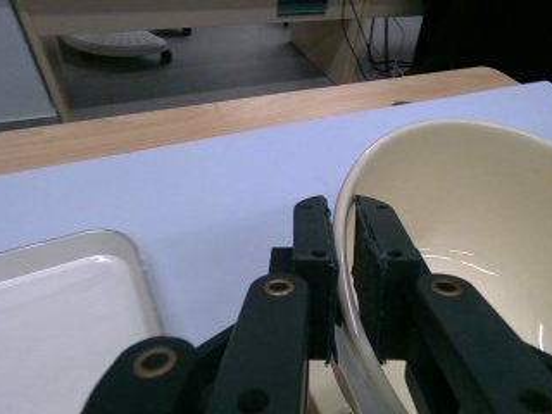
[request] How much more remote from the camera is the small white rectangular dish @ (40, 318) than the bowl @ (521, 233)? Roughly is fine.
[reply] 3 in.
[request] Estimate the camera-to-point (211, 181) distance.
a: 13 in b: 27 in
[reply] a
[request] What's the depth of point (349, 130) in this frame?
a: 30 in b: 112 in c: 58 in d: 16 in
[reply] d
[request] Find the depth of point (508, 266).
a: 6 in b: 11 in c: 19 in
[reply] a
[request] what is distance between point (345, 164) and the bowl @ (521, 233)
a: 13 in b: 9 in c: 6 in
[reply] b
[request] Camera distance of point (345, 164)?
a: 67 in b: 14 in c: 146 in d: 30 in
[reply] b
